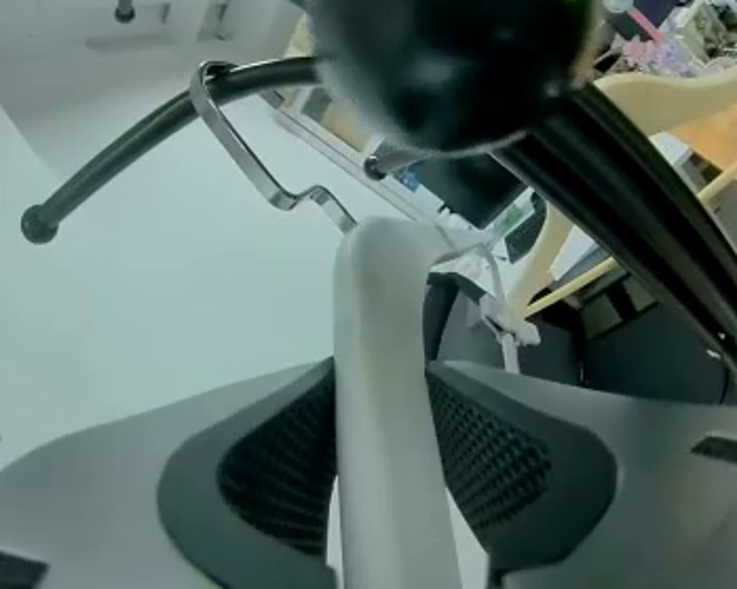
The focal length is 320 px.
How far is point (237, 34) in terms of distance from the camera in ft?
5.247

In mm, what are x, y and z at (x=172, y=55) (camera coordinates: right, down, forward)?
(-1074, -1160, 1194)

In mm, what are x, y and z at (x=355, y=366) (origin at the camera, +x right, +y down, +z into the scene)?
(-4, 24, 109)

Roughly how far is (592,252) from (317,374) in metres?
0.914

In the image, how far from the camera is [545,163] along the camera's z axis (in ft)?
0.404

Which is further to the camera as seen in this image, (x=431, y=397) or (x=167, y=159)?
(x=167, y=159)

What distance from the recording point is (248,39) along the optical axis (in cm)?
161.0

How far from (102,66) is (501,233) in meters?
1.881

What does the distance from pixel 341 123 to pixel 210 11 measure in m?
1.344

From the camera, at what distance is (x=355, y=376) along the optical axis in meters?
0.108

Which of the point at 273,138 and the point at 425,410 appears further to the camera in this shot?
the point at 273,138

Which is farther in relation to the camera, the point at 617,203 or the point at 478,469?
the point at 617,203

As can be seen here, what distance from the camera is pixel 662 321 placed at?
73.0cm

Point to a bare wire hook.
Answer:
(277, 195)

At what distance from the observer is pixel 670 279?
5.68 inches

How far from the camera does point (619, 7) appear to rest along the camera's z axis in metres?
0.425

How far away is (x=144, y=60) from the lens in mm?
1069

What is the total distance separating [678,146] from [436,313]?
0.797 metres
